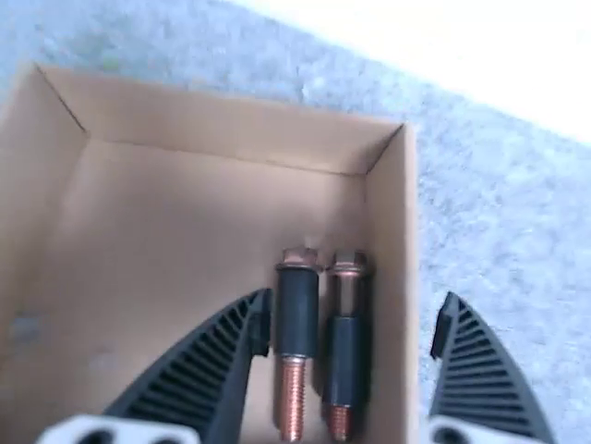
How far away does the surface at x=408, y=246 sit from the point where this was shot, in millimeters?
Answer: 149 mm from the camera.
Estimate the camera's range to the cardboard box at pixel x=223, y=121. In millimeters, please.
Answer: Roughly 173 mm from the viewpoint.
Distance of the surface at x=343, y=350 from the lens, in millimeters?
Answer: It's about 167 mm away.
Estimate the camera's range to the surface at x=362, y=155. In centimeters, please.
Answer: I'd say 18.7 cm.
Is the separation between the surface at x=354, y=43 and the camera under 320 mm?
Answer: Yes
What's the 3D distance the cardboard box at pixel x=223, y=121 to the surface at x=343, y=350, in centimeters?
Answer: That's roughly 10.6 cm.
